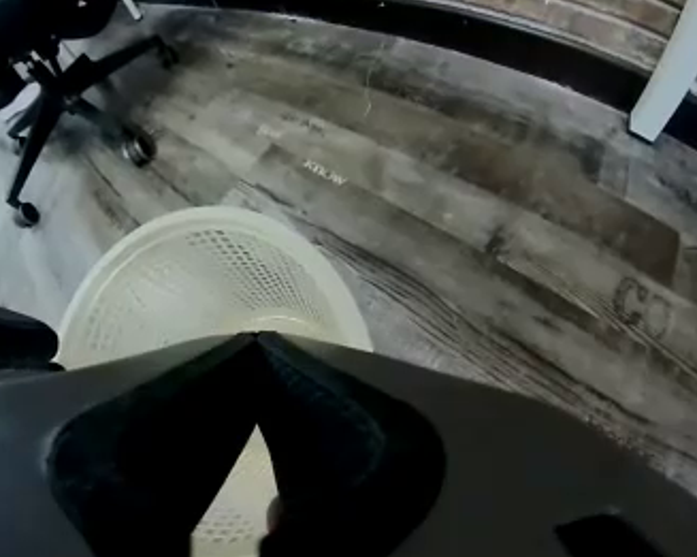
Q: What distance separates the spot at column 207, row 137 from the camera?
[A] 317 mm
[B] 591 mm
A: B
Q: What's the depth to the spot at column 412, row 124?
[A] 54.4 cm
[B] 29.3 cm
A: A
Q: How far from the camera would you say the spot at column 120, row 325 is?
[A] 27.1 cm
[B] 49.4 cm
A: A
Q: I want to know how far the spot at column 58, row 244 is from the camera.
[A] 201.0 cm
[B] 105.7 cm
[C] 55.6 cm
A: C
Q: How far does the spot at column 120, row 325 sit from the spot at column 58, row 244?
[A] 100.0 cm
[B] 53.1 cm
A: B
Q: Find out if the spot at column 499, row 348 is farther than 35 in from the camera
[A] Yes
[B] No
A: B
